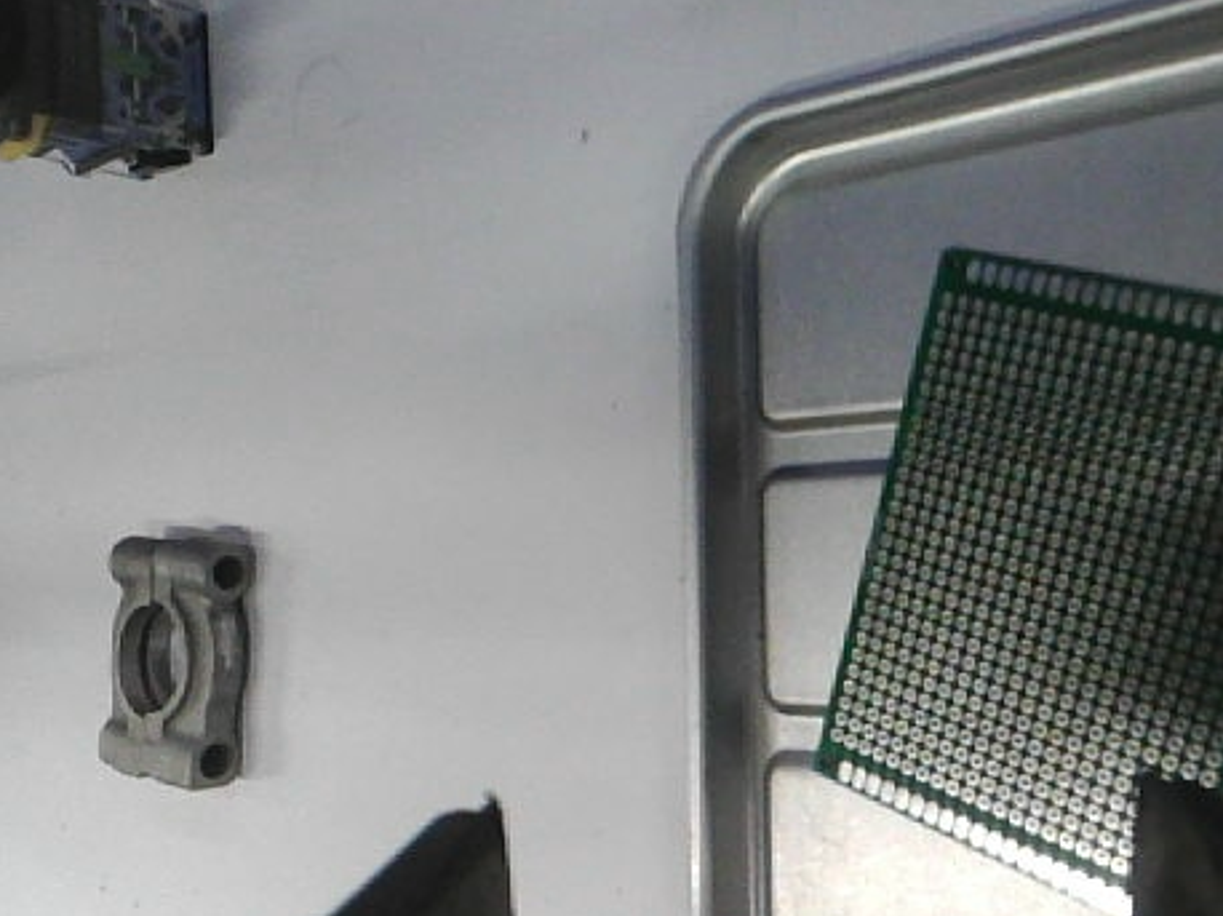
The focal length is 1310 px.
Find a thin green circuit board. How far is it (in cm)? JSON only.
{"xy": [1117, 466], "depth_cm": 17.2}
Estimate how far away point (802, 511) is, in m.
0.202
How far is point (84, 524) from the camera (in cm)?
32.8
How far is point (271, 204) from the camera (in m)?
0.284
